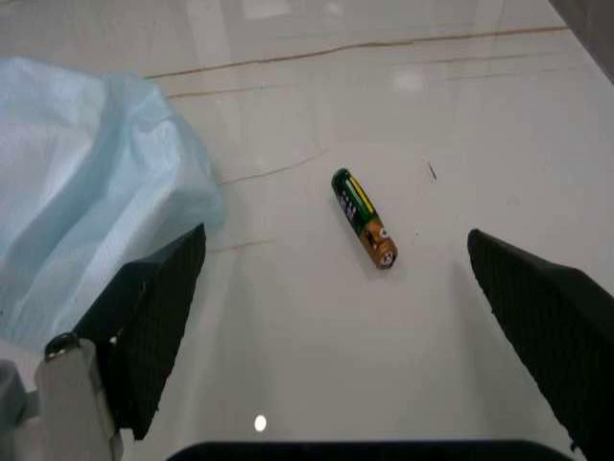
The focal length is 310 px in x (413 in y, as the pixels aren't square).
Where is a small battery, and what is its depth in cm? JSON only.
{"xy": [359, 210], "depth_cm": 13.4}
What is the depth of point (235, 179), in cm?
16.5
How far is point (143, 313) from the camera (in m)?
0.078
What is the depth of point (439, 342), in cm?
10.7
